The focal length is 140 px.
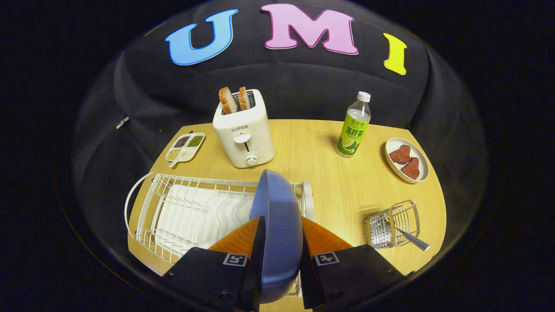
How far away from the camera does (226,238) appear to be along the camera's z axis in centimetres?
8.7

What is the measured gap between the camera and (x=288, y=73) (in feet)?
1.305

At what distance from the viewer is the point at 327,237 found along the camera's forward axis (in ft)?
0.294

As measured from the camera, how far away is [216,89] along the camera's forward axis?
0.425 m

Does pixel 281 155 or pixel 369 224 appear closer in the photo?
pixel 369 224

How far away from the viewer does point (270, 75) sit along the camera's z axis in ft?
1.310

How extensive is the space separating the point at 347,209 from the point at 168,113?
0.806m

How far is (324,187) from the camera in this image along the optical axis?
32.4cm

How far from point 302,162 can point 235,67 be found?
0.426 metres

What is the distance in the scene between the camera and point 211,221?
0.852ft

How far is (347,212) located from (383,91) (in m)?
0.598

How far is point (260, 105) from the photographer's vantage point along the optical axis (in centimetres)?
27.9

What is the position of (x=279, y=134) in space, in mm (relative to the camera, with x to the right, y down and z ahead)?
(-5, -101, 451)

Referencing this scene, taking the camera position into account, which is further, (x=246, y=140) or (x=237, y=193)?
(x=237, y=193)

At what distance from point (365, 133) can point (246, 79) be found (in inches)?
19.03

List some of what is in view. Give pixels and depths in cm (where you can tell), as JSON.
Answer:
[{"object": "wooden table", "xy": [338, 182], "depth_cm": 33.0}, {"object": "green-labelled bottle", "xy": [353, 128], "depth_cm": 29.4}, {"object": "white toaster", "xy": [243, 134], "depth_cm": 26.7}, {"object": "spoon", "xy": [412, 239]}, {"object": "blue plate", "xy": [277, 216]}, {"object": "white wire dish rack", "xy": [182, 208]}]

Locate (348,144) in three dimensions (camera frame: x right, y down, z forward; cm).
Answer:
(17.5, -5.2, 33.8)

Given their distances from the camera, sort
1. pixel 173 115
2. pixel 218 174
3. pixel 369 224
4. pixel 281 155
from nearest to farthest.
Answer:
pixel 369 224
pixel 218 174
pixel 281 155
pixel 173 115
